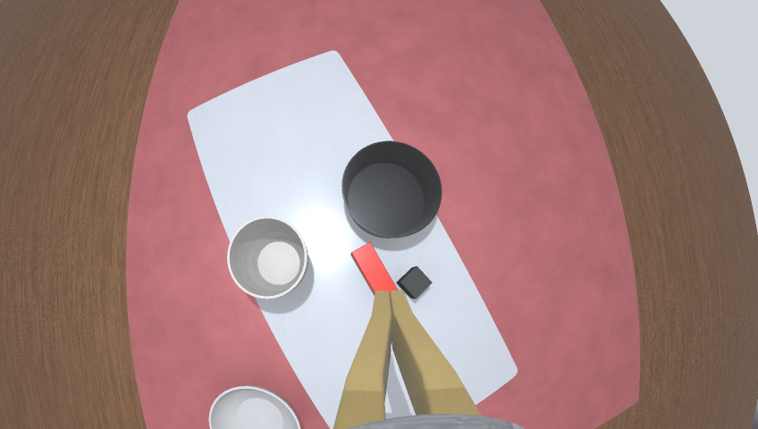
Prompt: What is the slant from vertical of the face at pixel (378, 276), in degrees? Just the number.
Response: 90

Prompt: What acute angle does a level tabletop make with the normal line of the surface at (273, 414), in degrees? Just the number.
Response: 89

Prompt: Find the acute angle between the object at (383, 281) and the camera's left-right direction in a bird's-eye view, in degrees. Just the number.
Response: 60

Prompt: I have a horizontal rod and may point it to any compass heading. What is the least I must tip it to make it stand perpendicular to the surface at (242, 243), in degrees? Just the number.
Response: 6

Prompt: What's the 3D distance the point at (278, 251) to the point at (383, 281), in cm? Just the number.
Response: 14.3

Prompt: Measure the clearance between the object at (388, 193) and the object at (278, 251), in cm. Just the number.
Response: 6.4

